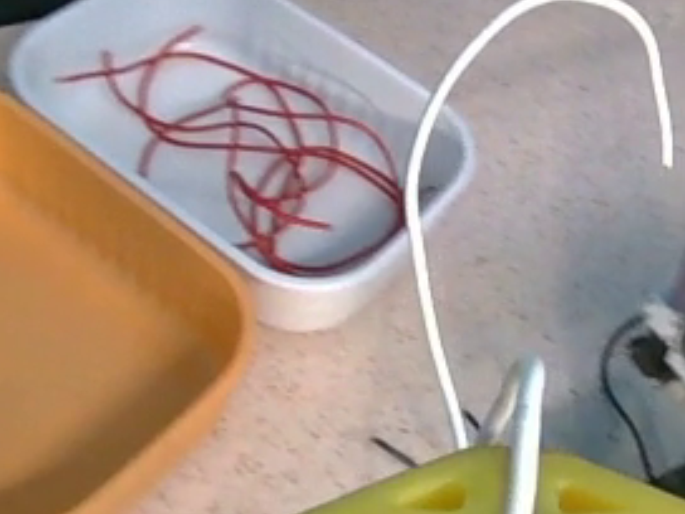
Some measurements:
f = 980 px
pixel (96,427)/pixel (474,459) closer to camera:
Pixel (474,459).
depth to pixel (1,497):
47.6 centimeters.
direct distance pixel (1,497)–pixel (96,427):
4.9 centimeters.
